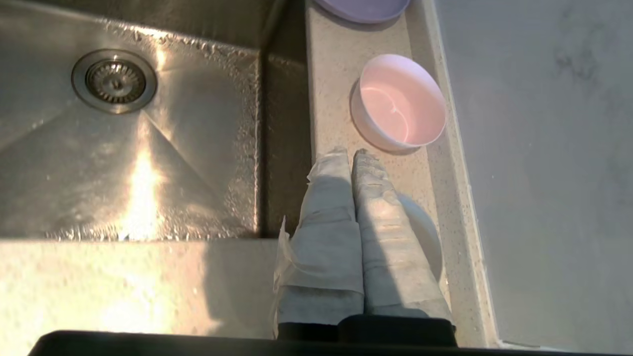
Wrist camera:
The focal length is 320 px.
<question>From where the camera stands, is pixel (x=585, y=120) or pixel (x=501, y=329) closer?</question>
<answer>pixel (x=585, y=120)</answer>
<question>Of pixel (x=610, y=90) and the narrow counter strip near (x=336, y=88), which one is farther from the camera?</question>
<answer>the narrow counter strip near (x=336, y=88)</answer>
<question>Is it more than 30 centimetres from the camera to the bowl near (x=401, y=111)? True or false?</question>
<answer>true</answer>
